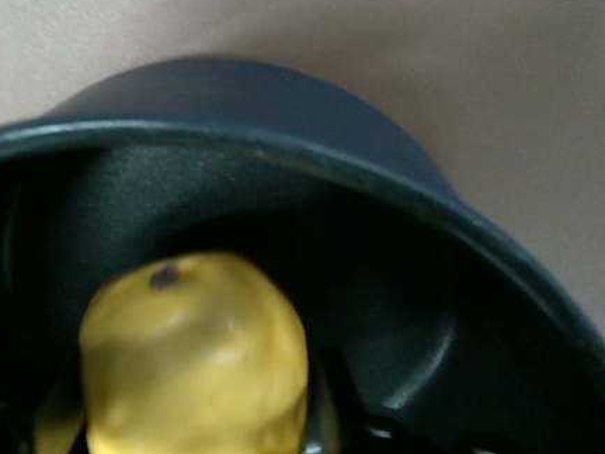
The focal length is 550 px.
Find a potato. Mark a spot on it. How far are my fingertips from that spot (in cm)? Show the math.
Where the fingertips would meet: pixel (202, 370), depth ≈ 16.4 cm
Potato: pixel (194, 374), depth ≈ 12.8 cm
Ahead = object depth - fingertip depth = 12.8 - 16.4 = -3.6 cm
Right of the fingertips ≈ 0.1 cm
Down from the fingertips ≈ -1.2 cm
Total distance = √(ahead² + right² + down²) = √((-3.6)² + 0.1² + (-1.2)²) = 3.8 cm
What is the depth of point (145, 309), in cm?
13.2
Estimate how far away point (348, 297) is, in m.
0.174
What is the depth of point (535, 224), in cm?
16.2
